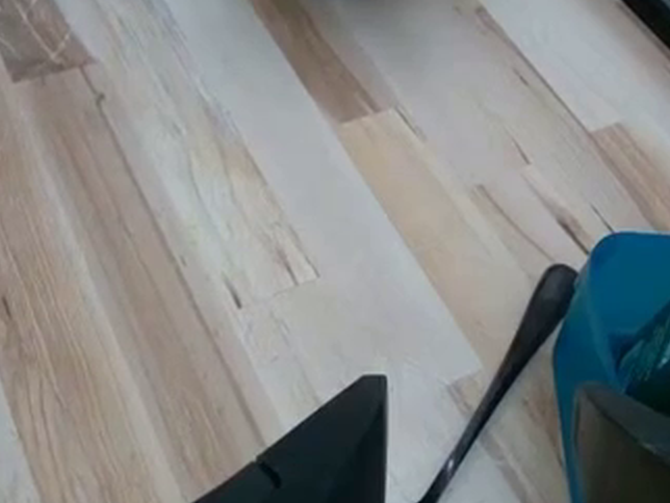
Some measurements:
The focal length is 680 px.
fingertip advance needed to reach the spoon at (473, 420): 147 millimetres
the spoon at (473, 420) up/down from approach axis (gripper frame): down by 91 millimetres
